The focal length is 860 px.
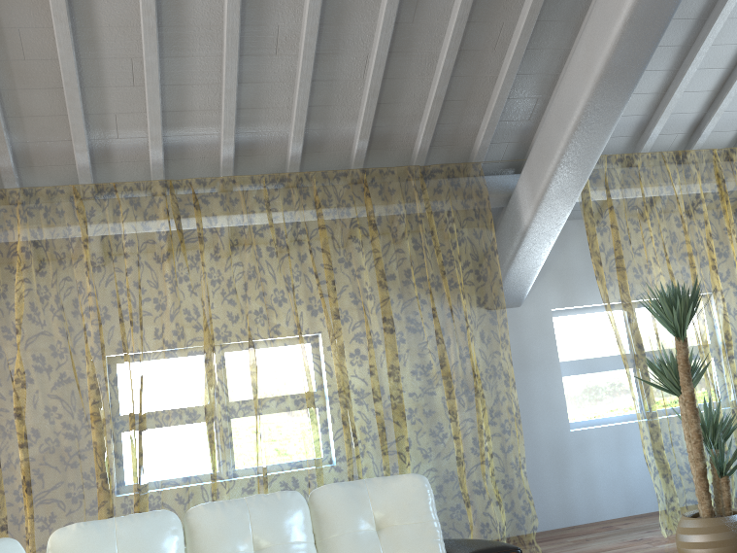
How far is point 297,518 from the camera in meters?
3.32

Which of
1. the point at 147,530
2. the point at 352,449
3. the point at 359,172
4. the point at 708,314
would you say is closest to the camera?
the point at 147,530

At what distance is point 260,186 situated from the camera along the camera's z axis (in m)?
11.3

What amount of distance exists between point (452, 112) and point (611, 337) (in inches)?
98.8

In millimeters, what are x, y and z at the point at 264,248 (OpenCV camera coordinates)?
(-1365, -372, 11310)

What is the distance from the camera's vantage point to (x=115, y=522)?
3.18 meters

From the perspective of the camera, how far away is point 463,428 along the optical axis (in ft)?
34.8

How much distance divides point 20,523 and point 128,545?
838 cm

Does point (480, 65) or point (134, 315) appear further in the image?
point (134, 315)

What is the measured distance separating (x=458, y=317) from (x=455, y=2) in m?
6.69

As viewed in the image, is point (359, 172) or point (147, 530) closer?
point (147, 530)

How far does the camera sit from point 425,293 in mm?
11418

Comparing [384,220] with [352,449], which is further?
[384,220]

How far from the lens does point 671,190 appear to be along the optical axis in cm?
1211

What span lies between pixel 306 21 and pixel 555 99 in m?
1.59

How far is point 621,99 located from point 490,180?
1297mm

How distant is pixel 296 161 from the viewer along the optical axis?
548 cm

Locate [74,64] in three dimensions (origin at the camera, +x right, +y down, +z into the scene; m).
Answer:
(-1.55, -1.11, 4.50)

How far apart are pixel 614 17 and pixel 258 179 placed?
7.40 metres

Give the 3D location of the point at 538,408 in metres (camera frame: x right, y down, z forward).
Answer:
(1.28, 0.99, 6.50)

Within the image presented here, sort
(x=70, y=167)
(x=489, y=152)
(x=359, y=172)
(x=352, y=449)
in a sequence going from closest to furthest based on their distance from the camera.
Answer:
(x=70, y=167), (x=489, y=152), (x=352, y=449), (x=359, y=172)

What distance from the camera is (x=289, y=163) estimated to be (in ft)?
18.0

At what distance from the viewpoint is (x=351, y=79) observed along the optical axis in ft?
16.7
